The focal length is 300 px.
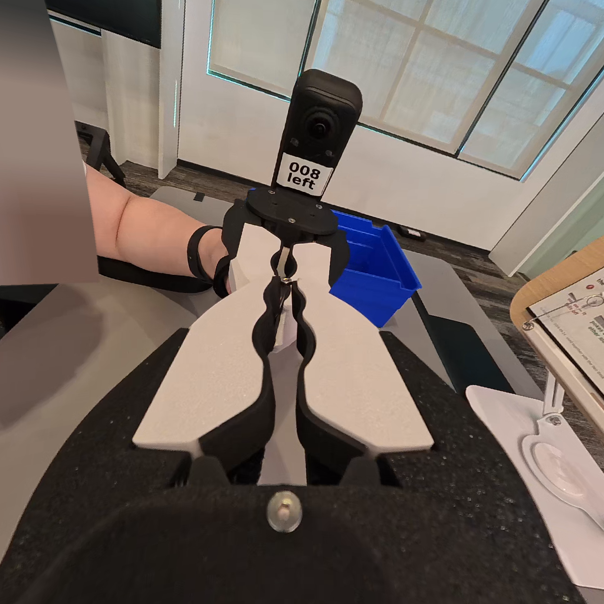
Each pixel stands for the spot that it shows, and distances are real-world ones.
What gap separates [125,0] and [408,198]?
2548 mm

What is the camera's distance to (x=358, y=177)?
9.368 ft

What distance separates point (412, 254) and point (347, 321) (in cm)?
77.0

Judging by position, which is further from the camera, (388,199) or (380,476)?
(388,199)

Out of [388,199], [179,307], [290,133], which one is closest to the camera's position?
[290,133]

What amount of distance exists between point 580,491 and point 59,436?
1.873 ft

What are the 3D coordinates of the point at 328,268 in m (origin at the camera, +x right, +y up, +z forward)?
(0.017, 0.022, 0.194)

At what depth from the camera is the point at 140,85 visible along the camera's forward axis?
7.098ft

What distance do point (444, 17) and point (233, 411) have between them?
3.222 meters

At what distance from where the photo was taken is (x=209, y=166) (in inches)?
107.78

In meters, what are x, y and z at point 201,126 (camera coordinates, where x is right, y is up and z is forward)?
(-0.866, 1.509, 2.537)

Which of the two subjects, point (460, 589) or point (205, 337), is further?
point (205, 337)

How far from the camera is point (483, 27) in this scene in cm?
231.2

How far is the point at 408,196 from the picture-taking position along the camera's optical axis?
298.8 centimetres

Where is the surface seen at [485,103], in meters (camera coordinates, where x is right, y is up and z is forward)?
(1.536, 1.661, 2.609)

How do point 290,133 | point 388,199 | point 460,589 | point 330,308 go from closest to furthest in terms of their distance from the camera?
point 460,589 < point 330,308 < point 290,133 < point 388,199

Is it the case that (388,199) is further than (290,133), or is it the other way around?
(388,199)

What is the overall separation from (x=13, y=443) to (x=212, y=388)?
294 millimetres

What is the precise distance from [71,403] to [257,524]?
0.321 metres

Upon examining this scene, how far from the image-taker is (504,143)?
2.800 m

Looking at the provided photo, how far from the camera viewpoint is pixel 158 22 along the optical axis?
118.1 cm

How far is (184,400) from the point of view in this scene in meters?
0.070

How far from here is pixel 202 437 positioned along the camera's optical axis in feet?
0.203
